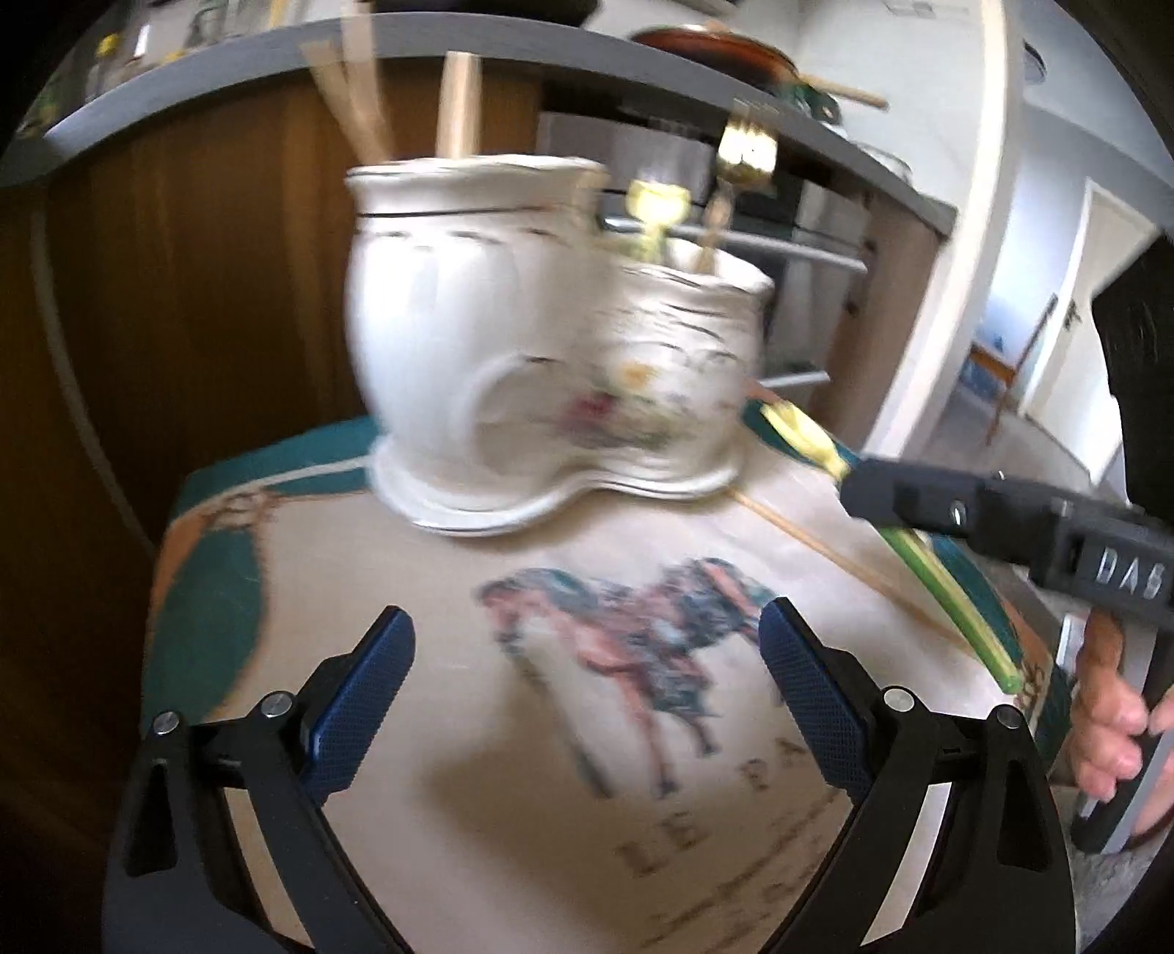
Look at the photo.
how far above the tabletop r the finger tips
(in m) 0.041
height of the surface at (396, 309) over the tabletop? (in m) 0.106
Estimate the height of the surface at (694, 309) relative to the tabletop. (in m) 0.104
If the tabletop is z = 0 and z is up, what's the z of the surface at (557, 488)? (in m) 0.022
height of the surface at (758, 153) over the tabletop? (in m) 0.178
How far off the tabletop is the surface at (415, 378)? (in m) 0.084
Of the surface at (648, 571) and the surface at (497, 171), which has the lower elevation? surface at (648, 571)
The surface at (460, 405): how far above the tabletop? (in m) 0.075
